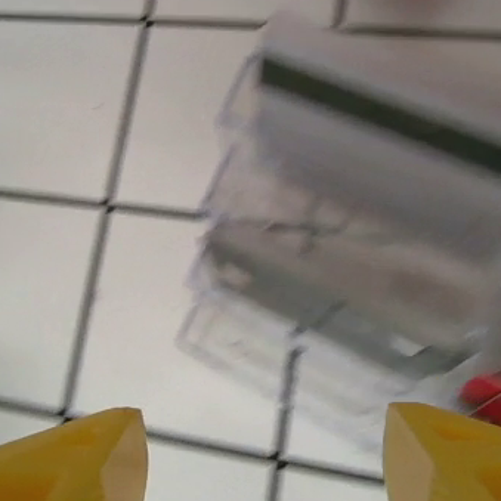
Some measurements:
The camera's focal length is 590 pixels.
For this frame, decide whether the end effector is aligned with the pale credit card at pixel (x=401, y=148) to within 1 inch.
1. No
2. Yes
1
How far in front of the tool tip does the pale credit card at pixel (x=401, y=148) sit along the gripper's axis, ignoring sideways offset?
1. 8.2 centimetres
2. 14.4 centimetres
1
